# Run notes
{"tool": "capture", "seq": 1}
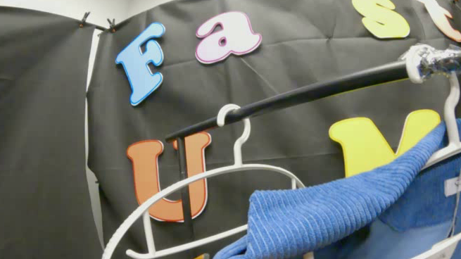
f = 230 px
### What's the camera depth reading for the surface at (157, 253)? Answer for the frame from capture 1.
Roughly 18.0 cm from the viewpoint.

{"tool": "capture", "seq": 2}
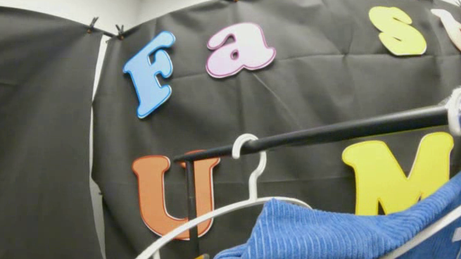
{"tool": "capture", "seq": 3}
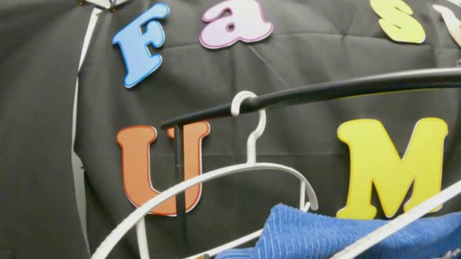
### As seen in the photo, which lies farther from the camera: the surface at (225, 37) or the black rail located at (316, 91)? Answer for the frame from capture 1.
That's the surface at (225, 37).

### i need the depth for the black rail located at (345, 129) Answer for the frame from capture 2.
16.9 cm.

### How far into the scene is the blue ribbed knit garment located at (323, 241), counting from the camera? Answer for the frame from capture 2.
I'd say 10.0 cm.

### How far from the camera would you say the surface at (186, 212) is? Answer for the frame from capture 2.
Roughly 57.1 cm.

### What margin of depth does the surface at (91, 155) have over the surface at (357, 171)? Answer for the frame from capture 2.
By about 22.3 cm.

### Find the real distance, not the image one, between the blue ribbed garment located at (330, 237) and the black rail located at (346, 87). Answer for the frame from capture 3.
It's about 12.9 cm.

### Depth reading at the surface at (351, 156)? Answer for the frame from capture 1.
48.2 cm.

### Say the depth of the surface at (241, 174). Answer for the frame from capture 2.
It's 55.9 cm away.

